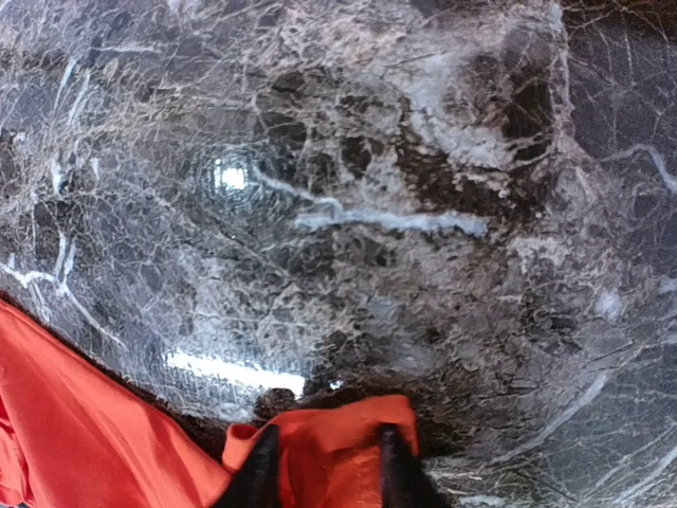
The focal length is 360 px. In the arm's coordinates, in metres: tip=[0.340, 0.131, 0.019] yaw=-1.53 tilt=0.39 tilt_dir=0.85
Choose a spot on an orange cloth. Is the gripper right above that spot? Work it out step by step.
Orange cloth: at (83, 443)
Going straight down, the gripper lands at: (330, 438)
Error right in the image ≈ -0.125 m
Error up in the image ≈ -0.046 m
Image right, in the arm's axes = (cos(yaw), sin(yaw)) = (cos(-1.53), sin(-1.53)) = (0.041, -0.999)
Image up, in the arm's axes = (-sin(yaw), cos(yaw)) = (0.999, 0.041)
Move = error right × image right + error up × image up = -0.125 × (0.041, -0.999) + (-0.046) × (0.999, 0.041) = (-0.051, 0.123) m
Target = tip + move = (0.340, 0.131) + (-0.051, 0.123) = (0.289, 0.254) m
Length of the move = √((-0.051)² + 0.123²) = 0.133 m
Lined up (within 0.02 m)? 0.133 ≥ 0.02, so no
